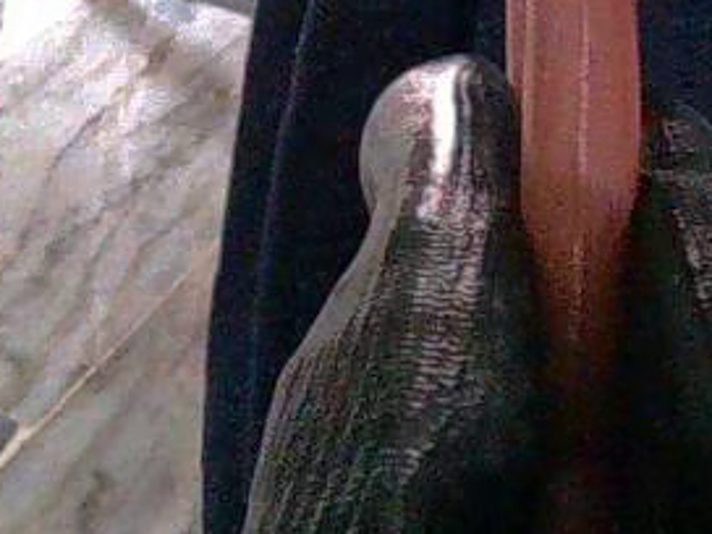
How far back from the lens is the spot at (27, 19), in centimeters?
110.4

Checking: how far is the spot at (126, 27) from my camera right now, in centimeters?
110.7

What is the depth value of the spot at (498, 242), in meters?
0.067

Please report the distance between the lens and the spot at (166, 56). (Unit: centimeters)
109.0

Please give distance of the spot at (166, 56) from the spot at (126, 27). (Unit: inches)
2.3

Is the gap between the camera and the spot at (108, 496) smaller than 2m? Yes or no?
Yes

